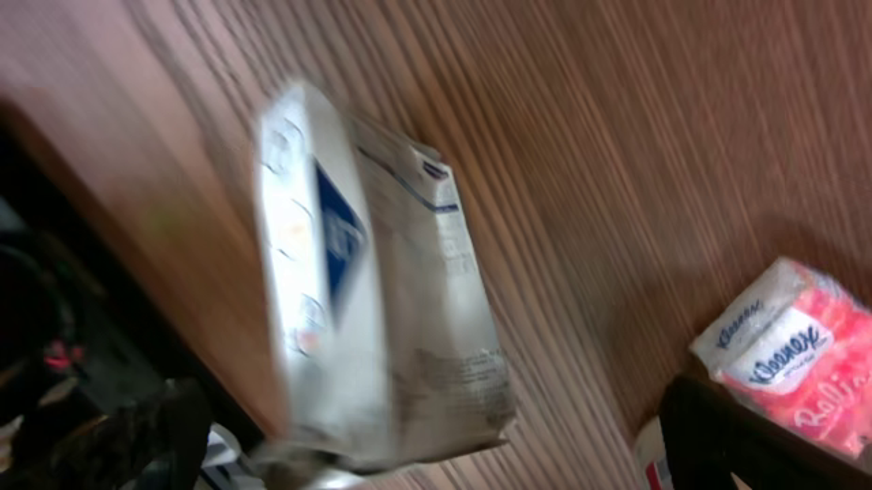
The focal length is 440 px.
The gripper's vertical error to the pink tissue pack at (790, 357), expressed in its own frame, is 1.6 in down.
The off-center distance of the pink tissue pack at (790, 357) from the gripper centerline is 5.3 in right.
